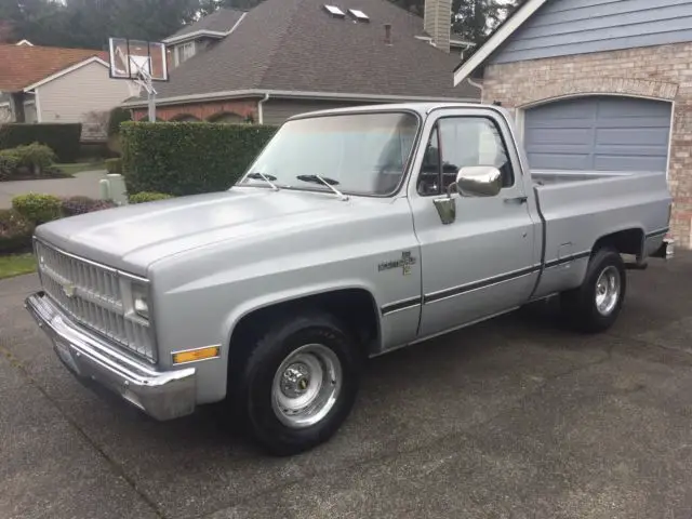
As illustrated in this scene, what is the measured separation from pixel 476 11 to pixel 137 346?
41.8m

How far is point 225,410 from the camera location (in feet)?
11.1

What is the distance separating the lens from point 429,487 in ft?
10.5

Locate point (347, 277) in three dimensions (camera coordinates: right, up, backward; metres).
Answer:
(0.01, -0.10, -3.49)

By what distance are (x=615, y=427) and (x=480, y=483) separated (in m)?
1.13

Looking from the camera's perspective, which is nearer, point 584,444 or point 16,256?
point 584,444

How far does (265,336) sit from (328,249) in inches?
23.3

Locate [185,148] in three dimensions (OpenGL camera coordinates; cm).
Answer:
(-354, 244, -1388)

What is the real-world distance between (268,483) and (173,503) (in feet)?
1.56

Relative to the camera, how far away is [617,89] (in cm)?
948

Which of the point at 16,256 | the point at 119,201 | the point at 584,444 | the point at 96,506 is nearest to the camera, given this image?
the point at 96,506

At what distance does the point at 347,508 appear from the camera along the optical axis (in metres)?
3.02

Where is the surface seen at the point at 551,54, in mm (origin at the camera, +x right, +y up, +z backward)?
(3425, 3407, -10461)

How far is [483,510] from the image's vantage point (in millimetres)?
3000

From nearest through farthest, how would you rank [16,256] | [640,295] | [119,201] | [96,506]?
[96,506] → [640,295] → [16,256] → [119,201]

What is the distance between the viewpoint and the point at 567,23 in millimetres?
10180

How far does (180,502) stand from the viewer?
3080 millimetres

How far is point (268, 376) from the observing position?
3.26 metres

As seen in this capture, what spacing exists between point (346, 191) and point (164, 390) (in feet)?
5.81

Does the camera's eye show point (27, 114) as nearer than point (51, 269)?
No

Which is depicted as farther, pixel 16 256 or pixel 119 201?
pixel 119 201

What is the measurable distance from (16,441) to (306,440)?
5.71 ft

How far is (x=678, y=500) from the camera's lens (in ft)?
10.1
